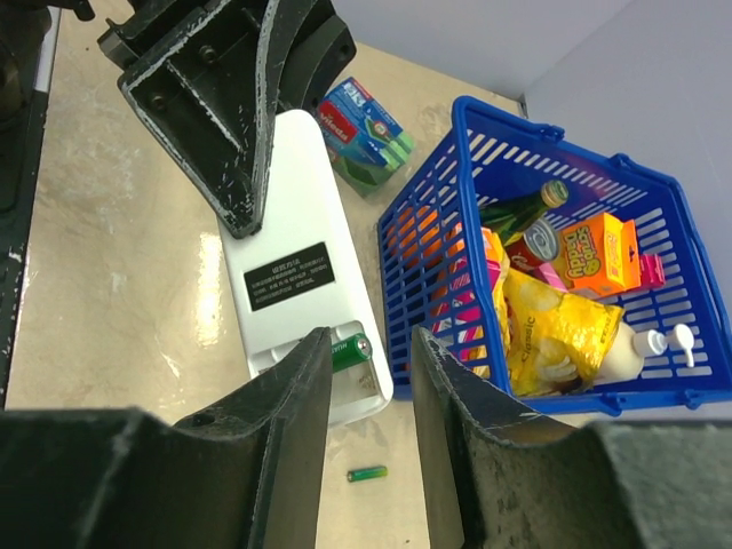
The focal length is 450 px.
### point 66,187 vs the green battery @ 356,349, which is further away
point 66,187

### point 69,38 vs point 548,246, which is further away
point 548,246

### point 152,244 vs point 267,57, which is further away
point 152,244

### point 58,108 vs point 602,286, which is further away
point 602,286

